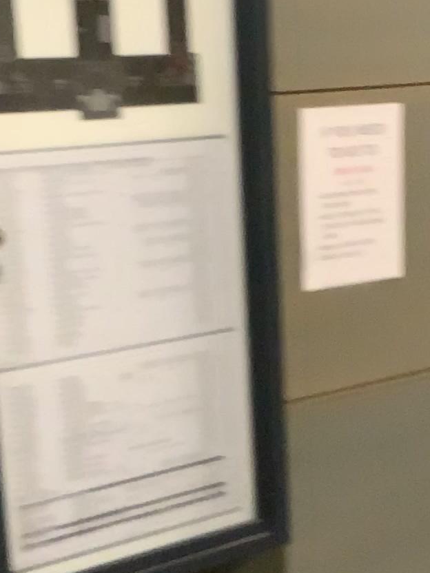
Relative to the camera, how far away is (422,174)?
1923mm

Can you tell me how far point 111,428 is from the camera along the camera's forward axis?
1.67 m

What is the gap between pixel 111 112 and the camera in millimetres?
1600

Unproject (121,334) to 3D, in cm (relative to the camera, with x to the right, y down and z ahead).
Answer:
(-14, 7, 166)

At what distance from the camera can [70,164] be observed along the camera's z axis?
157 centimetres

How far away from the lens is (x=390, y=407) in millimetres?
1953

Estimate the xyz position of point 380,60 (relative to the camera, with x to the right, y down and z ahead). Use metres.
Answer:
(0.27, -0.37, 1.85)

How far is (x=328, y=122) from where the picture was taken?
180cm

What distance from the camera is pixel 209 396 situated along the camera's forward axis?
1.75 meters

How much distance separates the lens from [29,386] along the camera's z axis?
1584 mm

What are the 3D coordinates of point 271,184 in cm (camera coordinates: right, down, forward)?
(9, -15, 171)

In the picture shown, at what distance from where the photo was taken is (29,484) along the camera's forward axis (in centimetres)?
160
